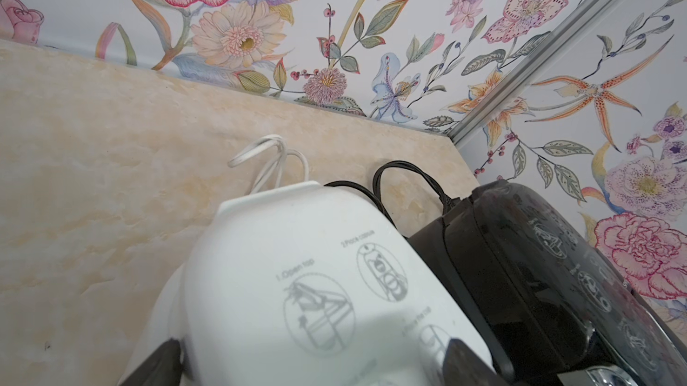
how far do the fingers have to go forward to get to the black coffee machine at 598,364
Still 0.041 m.
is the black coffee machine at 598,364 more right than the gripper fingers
Yes.
